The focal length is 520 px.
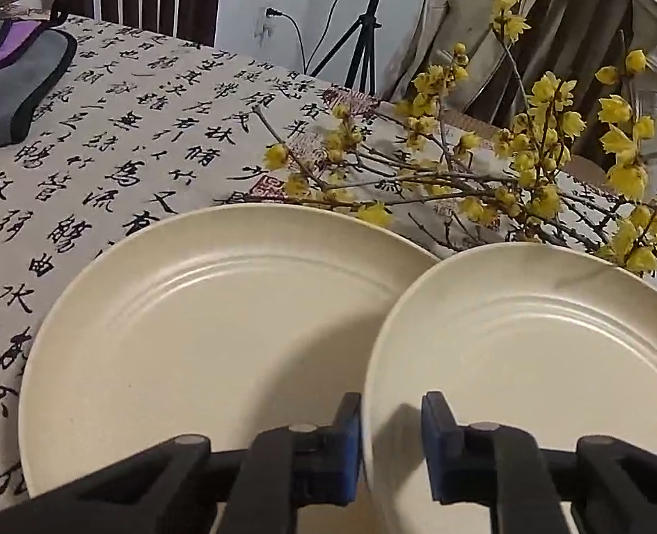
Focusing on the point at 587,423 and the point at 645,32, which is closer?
the point at 587,423

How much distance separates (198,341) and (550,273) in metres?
0.158

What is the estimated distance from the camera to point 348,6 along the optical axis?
4.816 feet

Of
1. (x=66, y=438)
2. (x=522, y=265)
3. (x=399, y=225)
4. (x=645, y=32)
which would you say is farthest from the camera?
(x=645, y=32)

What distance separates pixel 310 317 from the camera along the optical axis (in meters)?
0.236

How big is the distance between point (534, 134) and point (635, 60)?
83mm

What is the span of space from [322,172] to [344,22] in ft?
4.498

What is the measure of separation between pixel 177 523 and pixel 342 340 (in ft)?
0.537

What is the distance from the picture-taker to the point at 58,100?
0.334 metres

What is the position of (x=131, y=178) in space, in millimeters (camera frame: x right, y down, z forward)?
(-118, -52, 290)

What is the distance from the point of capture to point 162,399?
0.193 meters

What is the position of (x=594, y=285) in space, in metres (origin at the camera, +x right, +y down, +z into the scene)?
(0.125, 0.009, 0.223)

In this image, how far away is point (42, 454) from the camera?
0.489 feet

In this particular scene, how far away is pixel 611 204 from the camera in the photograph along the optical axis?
39.9cm

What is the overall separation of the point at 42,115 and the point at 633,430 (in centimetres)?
40.0

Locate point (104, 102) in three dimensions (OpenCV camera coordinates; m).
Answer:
(-0.164, -0.117, 0.338)

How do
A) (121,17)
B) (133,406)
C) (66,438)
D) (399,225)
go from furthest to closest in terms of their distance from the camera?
(121,17)
(399,225)
(133,406)
(66,438)

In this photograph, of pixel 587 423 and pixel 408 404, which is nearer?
pixel 408 404

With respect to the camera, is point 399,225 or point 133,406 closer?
point 133,406

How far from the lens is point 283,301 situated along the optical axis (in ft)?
0.779

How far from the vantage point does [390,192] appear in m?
0.330

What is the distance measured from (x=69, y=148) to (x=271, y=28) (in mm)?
1222

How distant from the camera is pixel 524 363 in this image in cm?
20.1
